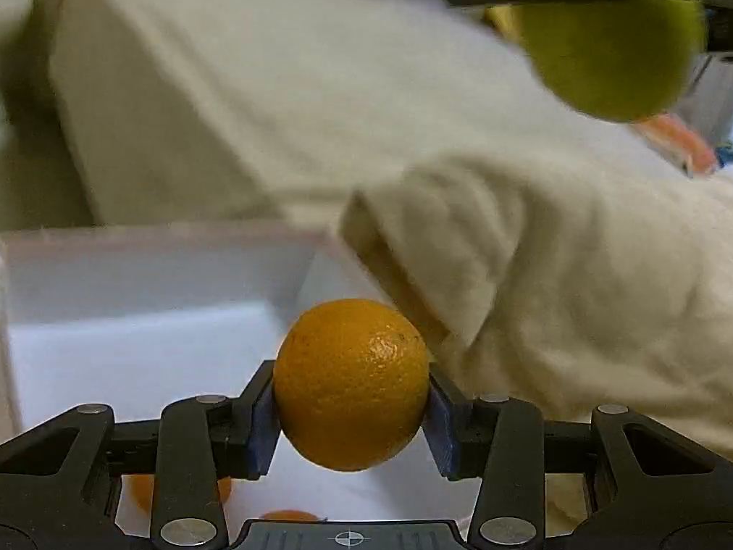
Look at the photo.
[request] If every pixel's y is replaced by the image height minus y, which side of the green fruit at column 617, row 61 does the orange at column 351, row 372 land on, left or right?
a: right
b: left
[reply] b
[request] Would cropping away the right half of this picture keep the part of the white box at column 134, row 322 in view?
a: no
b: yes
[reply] b
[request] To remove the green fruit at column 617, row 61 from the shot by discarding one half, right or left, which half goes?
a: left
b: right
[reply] b
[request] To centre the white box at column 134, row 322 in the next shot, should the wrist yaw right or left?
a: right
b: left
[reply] b
